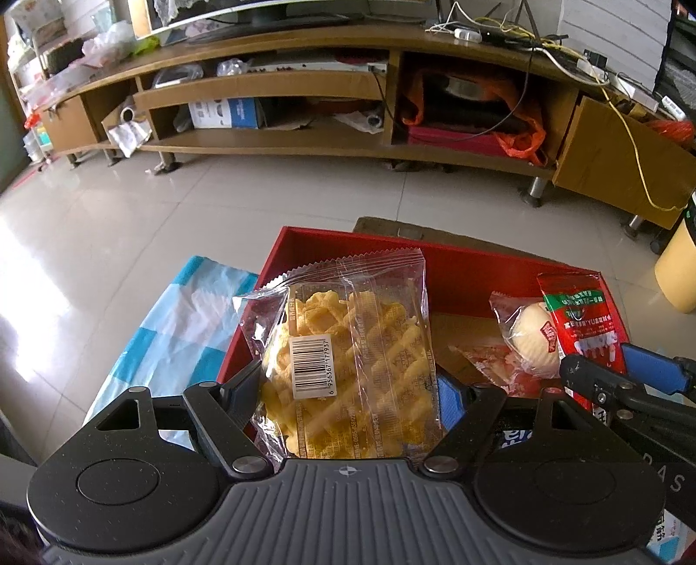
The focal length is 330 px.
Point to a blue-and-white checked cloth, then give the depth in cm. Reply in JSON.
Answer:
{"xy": [174, 330], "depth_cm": 25.7}

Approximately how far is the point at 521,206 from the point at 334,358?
818 millimetres

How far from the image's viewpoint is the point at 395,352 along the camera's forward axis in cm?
13.2

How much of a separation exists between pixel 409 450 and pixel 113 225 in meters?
1.000

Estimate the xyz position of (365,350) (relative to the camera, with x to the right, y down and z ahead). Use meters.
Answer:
(0.007, 0.023, 0.130)

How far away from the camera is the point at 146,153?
3.238 feet

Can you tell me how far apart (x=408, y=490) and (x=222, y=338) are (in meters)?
0.231

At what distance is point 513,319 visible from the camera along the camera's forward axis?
0.244 meters

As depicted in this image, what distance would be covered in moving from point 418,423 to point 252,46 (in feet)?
2.387

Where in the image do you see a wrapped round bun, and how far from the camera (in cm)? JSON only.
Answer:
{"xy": [532, 338], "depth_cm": 21.3}

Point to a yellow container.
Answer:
[678,269]

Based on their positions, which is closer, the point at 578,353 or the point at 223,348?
the point at 578,353

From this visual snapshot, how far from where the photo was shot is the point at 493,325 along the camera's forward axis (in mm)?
268

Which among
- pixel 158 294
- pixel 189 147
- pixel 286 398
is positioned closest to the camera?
pixel 286 398

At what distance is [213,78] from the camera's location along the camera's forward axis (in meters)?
0.586

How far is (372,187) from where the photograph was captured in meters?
0.786

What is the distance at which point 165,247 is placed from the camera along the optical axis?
2.265ft

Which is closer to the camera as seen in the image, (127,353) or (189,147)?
(127,353)

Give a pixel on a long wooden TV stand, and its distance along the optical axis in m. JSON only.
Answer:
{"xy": [304, 143], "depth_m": 0.715}

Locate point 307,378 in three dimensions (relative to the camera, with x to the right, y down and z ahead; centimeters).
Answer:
(-1.6, 3.3, 12.4)

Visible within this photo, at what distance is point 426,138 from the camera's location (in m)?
0.655

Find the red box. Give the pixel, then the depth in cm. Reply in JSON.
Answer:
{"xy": [469, 271], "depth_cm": 24.6}
